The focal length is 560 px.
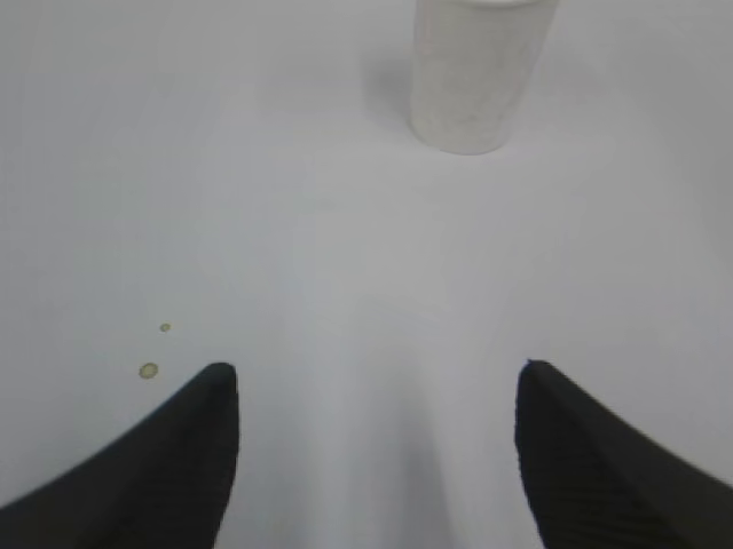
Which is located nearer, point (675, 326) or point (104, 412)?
point (104, 412)

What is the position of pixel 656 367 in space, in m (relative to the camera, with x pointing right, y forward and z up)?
(0.105, 0.206, -0.041)

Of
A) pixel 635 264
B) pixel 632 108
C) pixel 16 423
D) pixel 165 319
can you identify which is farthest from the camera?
pixel 632 108

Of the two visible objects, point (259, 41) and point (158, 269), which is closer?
point (158, 269)

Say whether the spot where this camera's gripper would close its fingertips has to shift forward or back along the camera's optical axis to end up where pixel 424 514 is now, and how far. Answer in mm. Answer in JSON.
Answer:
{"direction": "forward", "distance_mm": 49}

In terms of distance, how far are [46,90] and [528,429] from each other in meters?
0.297

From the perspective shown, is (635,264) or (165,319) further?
(635,264)

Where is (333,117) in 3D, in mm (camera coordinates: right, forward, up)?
(-17, 295, 73)

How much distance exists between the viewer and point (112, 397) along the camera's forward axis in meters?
0.189

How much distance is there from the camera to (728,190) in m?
0.272

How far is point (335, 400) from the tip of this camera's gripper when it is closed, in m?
0.074

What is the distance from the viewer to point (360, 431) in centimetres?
18.5

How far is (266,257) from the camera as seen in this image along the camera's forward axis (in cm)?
23.1

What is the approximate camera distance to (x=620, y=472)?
0.251 ft

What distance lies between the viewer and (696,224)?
25.6 centimetres

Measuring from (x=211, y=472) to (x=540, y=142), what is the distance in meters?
0.241

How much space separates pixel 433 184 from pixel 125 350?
0.150 meters

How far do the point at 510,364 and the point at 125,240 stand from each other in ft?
0.526

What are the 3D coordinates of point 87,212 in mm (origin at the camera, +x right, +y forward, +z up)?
(-119, 242, 19)

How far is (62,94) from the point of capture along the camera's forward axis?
0.295 metres

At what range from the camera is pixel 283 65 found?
1.062ft

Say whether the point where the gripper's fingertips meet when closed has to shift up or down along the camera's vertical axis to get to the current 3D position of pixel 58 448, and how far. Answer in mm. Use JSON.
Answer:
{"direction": "down", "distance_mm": 28}

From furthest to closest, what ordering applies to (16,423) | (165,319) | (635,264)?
(635,264), (165,319), (16,423)

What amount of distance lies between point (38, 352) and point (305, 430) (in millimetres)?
98

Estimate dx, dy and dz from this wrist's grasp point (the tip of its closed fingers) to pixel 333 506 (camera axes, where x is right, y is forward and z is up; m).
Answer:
(-0.012, 0.049, -0.043)

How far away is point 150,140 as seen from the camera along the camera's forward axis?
0.275m

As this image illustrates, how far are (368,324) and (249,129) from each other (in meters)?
0.130
